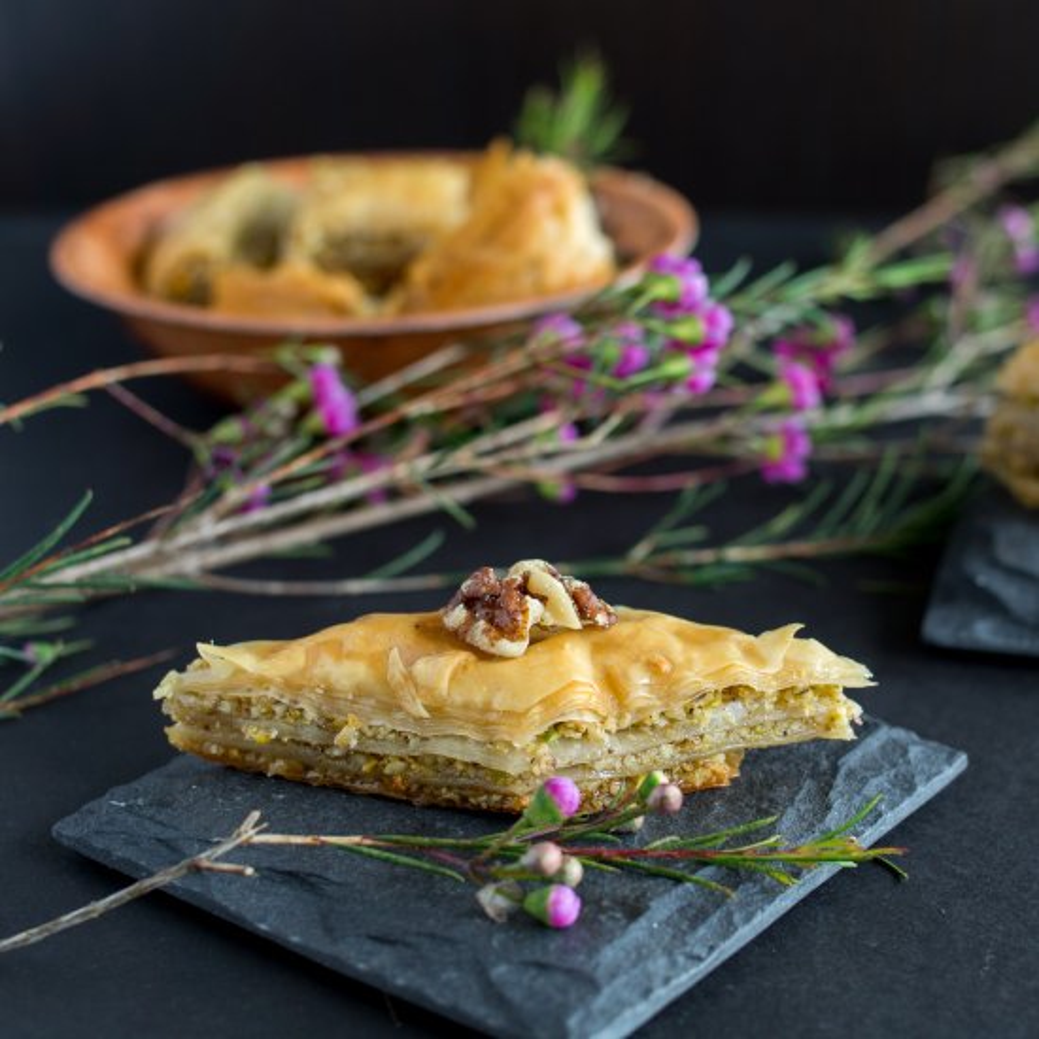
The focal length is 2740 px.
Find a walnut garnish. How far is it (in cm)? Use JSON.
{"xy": [522, 607], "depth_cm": 39.4}
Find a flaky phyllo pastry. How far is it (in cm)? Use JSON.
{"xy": [509, 703], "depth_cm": 38.3}
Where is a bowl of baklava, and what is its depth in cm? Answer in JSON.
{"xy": [363, 250], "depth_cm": 59.0}
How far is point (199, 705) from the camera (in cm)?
39.9
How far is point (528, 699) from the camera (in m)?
0.382
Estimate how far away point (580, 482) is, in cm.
53.0
